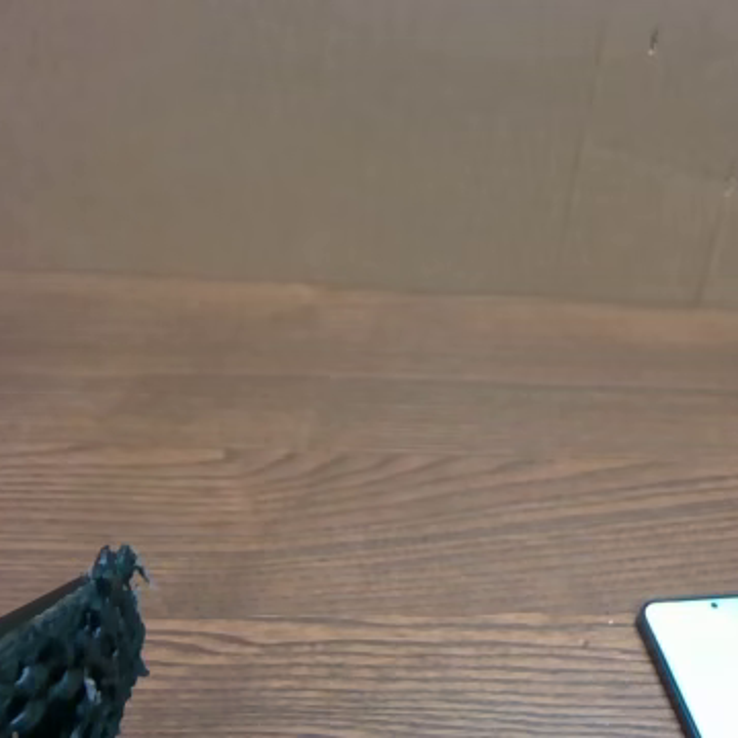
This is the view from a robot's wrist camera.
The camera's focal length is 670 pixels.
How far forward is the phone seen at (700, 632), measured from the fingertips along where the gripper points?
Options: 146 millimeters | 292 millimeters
146 millimeters
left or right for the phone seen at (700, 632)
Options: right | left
right
